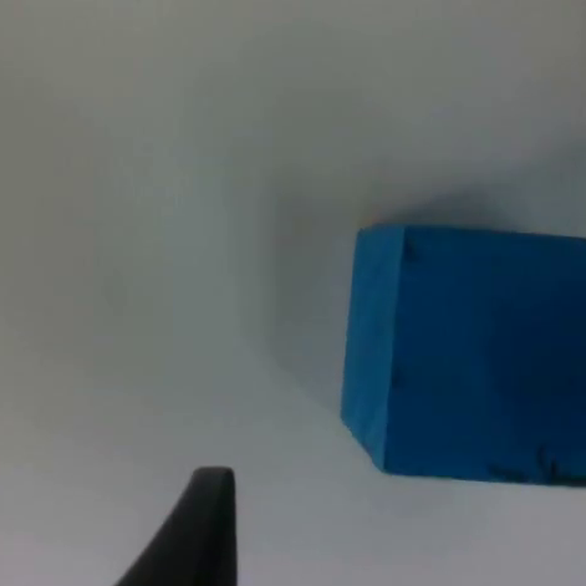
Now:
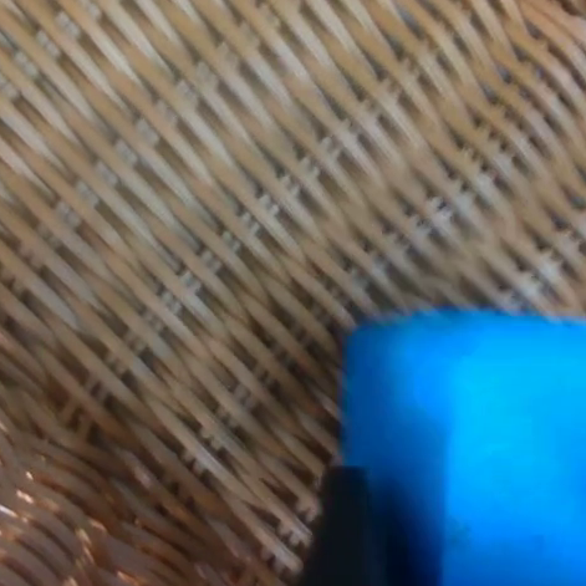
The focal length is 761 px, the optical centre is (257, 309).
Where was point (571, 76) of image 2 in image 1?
out of view
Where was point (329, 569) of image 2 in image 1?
on the gripper
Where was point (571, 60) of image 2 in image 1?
out of view
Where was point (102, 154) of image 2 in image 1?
out of view
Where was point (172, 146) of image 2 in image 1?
out of view
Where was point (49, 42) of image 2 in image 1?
out of view
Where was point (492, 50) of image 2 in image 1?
out of view
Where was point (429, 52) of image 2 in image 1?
out of view
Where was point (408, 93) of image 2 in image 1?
out of view
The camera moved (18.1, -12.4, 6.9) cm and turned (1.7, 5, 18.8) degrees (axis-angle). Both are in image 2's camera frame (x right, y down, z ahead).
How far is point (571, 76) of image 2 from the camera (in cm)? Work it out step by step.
In image 1: out of view, so can't triangulate
Depth ≈ 15.6 cm
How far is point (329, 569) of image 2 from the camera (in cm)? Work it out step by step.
In image 1: it moves with the camera, so can't triangulate
Depth ≈ 8.4 cm
